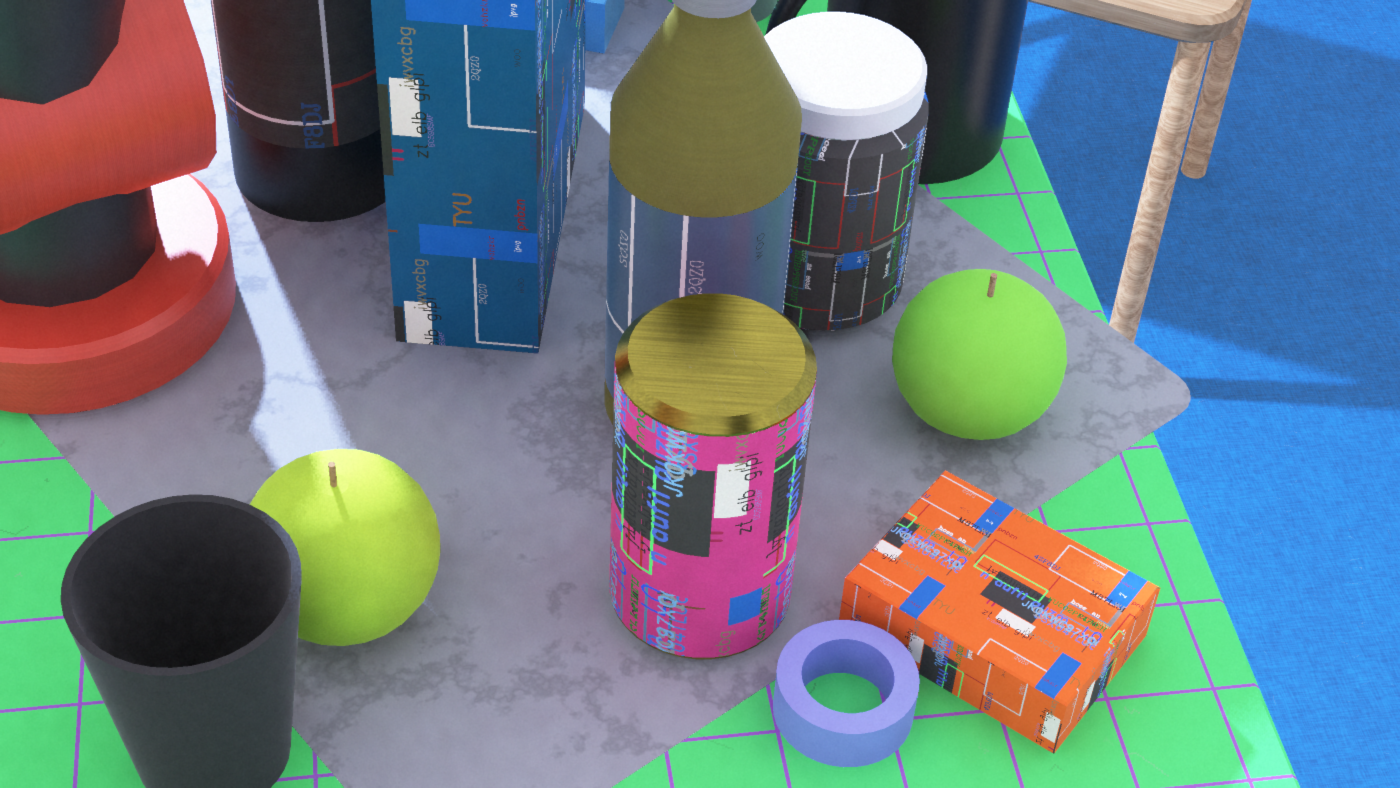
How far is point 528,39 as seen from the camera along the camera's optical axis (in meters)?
0.77

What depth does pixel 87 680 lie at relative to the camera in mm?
752

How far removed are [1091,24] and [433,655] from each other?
2.06 meters

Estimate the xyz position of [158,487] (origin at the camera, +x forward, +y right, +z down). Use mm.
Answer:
(817, -204, 35)

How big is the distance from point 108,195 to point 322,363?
109mm

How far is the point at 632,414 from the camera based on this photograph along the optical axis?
2.291 feet

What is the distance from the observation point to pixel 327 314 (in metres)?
0.89

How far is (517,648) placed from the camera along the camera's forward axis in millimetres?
771

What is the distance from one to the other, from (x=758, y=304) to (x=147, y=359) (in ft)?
0.85

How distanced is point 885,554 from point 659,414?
0.12 m

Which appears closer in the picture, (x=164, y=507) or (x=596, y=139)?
(x=164, y=507)

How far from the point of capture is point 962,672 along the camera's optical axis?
754mm

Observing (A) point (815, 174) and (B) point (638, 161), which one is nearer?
(B) point (638, 161)

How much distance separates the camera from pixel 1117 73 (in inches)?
102.19

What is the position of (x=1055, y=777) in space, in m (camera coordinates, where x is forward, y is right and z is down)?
(0.742, 0.121, 0.131)

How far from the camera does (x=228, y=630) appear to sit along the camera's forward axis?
730 millimetres

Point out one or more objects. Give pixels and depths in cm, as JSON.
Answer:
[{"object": "jar", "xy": [851, 164], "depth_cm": 82.6}, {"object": "box", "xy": [1001, 608], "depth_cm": 75.7}]

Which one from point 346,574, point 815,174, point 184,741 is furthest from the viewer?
point 815,174
